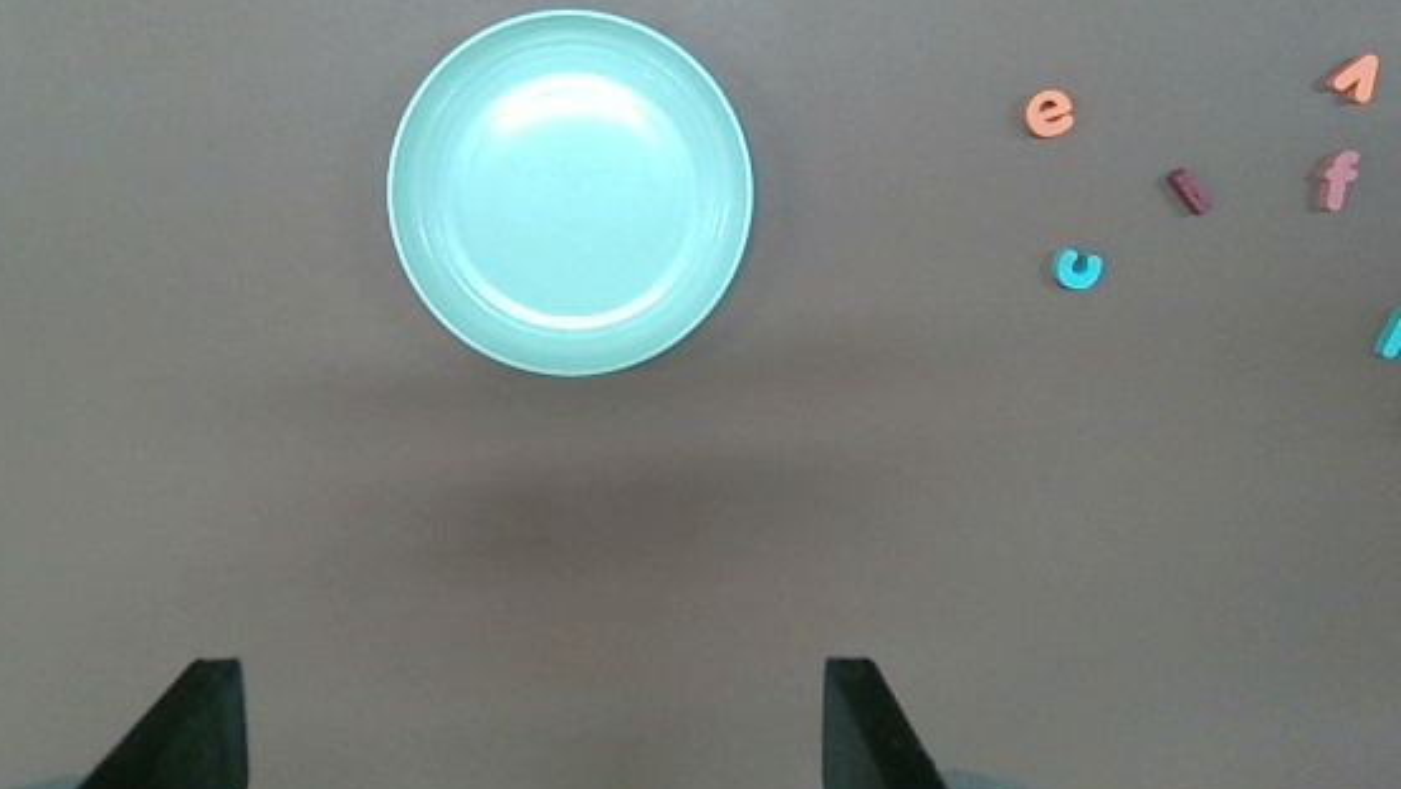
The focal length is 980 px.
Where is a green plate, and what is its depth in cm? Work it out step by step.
Location: (567, 193)
Opposite edges: (388, 193), (754, 193)
Size in pixels = 754 − 388 = 366 px
Physical size ≈ 19.9 cm
Distance = focal length × physical size ÷ size in pixels = 980 × 19.9 ÷ 366 = 53.3 cm
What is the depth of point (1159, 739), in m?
0.602
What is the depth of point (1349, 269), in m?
0.556
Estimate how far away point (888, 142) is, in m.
0.549
